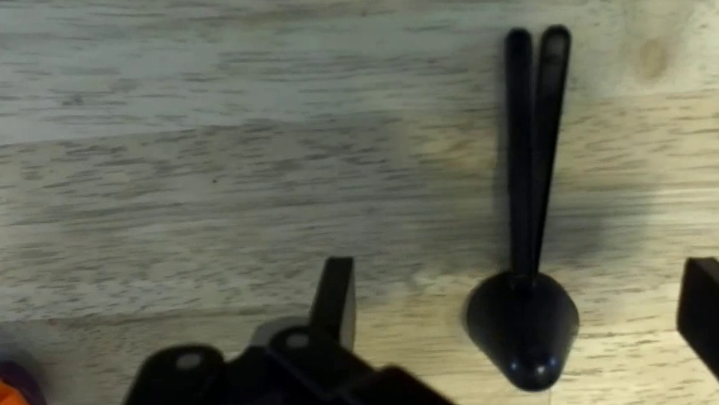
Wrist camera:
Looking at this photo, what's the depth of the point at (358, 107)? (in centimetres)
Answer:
~18.1 centimetres.
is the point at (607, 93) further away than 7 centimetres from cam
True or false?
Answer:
True.
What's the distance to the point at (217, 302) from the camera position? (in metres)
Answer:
~0.213 metres.
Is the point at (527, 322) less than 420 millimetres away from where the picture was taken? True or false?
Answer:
True.
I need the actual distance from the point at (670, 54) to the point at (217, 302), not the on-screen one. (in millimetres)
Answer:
~164 millimetres.
